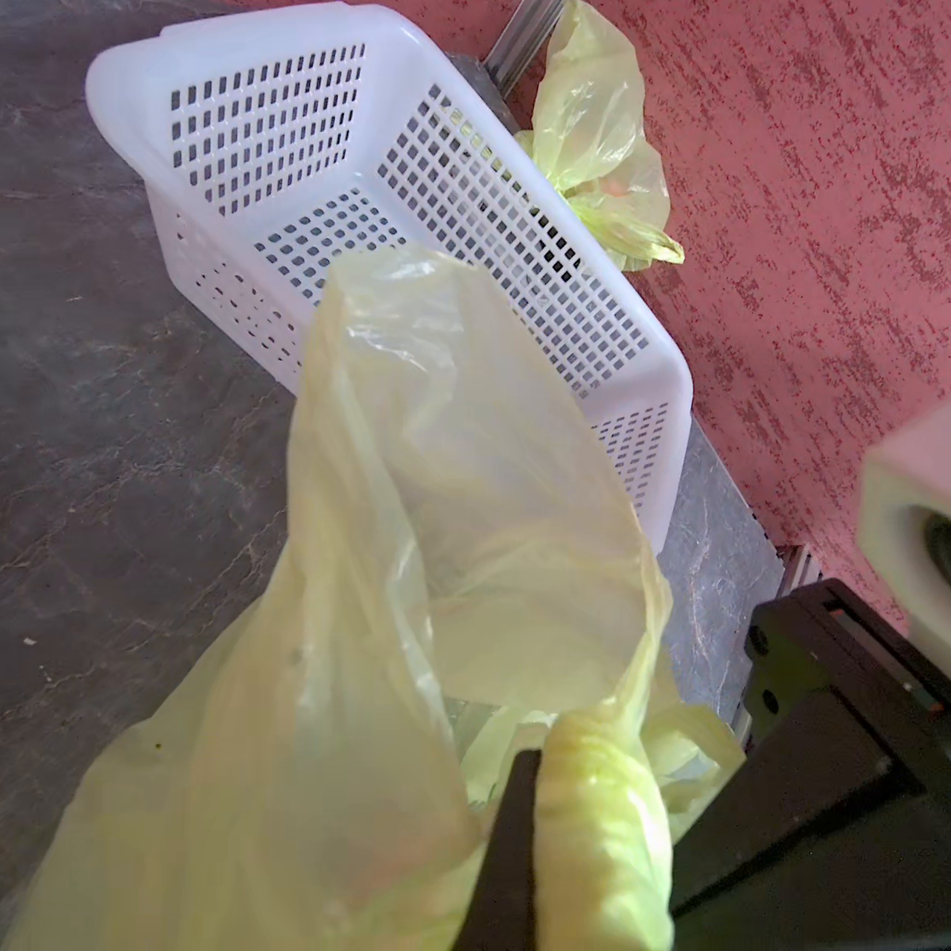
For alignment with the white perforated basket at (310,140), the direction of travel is left.
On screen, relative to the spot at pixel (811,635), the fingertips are lower.
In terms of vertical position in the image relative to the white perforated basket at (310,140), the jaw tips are further down.
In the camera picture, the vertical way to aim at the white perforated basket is up.
